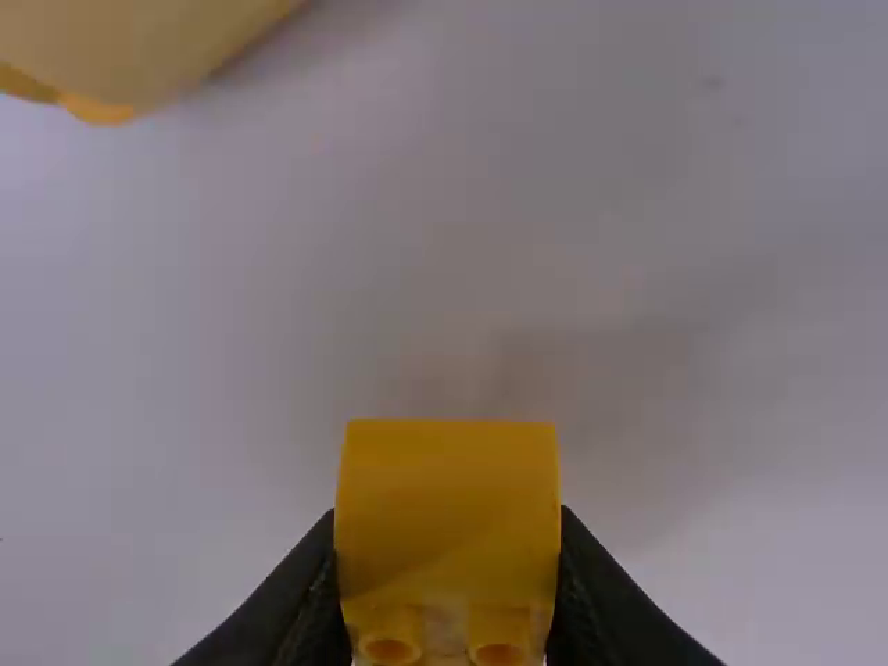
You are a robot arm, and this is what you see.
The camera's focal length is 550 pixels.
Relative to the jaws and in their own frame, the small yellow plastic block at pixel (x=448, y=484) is 0.000 m to the left, 0.021 m up and 0.010 m back.
